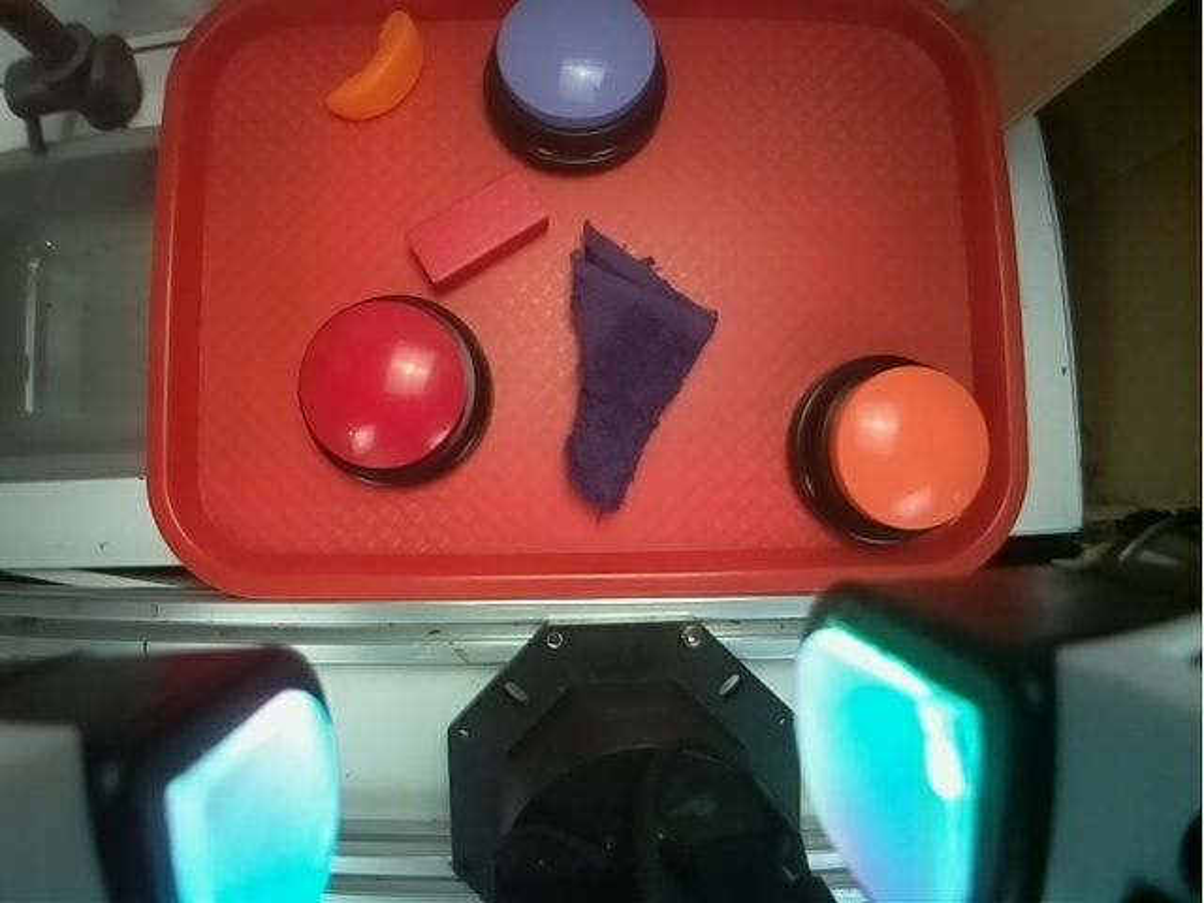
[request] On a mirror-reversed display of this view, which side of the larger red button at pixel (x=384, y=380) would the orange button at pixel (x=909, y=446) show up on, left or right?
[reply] Left
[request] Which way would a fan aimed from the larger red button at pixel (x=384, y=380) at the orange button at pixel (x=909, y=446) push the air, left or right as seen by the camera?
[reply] Right
